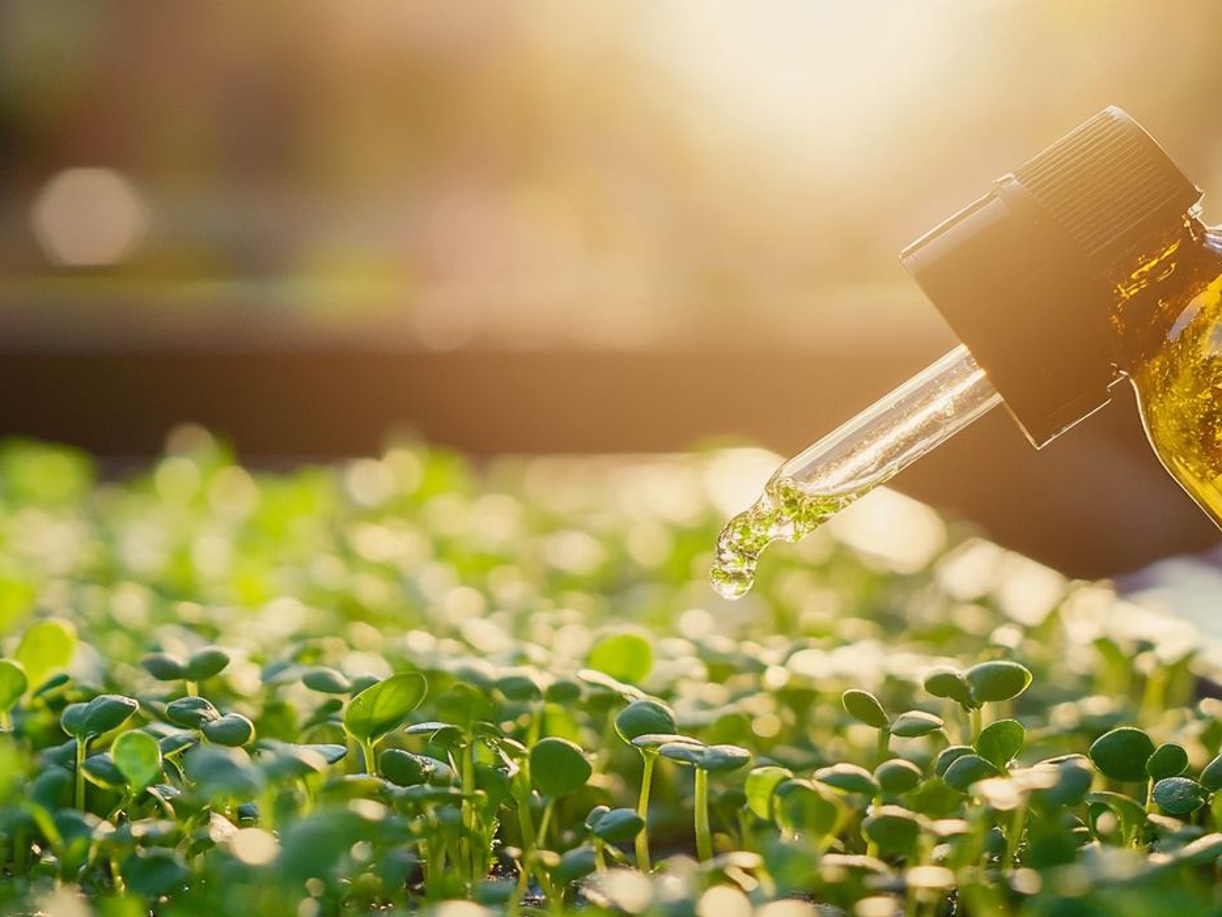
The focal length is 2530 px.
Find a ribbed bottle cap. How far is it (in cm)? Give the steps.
Location: (1055, 264)
Edges: (993, 383), (1132, 119)
Size in pixels = √((1132 − 993)² + (383 − 119)²) = 298 px
Physical size ≈ 2.9 cm
Distance from the camera = focal length × physical size / size in pixels = 2530 × 2.9 / 298 = 24.6 cm
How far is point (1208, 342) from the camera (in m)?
0.250
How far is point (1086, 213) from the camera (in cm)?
24.2
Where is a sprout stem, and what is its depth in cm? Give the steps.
Location: (643, 811)
Edges: (643, 871), (646, 751)
Size in pixels = √((646 − 643)² + (871 − 751)²) = 120 px
Physical size ≈ 1.2 cm
Distance from the camera = focal length × physical size / size in pixels = 2530 × 1.2 / 120 = 25.3 cm
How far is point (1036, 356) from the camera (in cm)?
24.5
